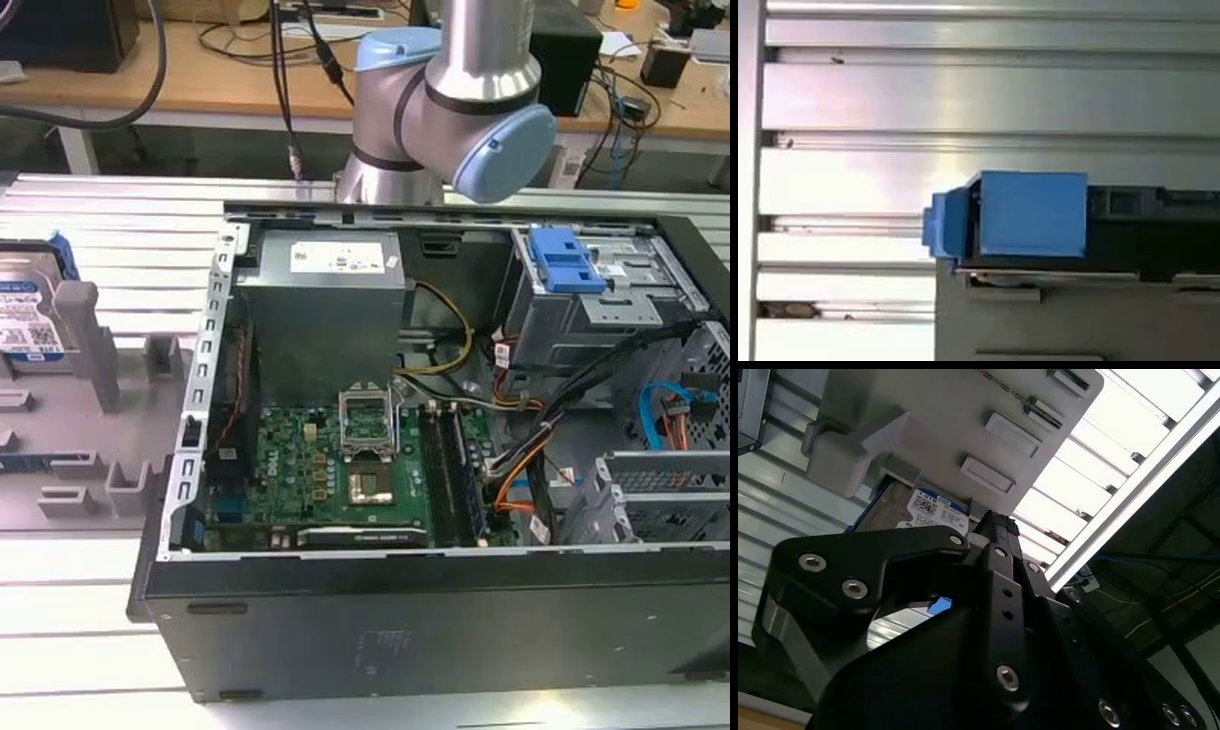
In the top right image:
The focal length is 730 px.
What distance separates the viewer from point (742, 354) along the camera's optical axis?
33.9 cm

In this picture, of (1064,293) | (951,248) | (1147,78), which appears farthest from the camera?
(1147,78)

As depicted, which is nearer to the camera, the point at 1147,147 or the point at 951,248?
the point at 951,248

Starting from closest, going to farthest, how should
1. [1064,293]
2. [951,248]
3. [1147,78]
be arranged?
[951,248] → [1064,293] → [1147,78]

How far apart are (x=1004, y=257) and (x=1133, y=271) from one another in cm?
3.2

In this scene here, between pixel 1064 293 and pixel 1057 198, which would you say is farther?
pixel 1064 293

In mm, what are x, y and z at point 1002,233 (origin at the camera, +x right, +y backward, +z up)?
(6, -177, -13)

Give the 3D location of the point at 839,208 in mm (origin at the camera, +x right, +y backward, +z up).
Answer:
(-64, -347, -13)

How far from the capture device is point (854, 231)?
346 millimetres

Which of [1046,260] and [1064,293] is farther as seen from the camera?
[1064,293]

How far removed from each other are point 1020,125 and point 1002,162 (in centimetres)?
1.9

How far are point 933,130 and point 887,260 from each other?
64mm

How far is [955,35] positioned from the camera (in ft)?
1.16

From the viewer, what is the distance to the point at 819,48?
36.1cm

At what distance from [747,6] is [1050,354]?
216 mm

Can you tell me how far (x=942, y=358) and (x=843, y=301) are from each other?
5.5cm

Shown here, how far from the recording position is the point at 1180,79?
341mm

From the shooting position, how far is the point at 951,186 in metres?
0.34

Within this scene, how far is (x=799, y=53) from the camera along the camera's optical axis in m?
0.36

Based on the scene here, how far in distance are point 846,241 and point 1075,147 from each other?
11.5cm

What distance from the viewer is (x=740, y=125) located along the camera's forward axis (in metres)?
0.36

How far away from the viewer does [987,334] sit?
12.67 inches

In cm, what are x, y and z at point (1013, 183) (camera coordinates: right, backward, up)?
(0.9, -17.9, -0.1)
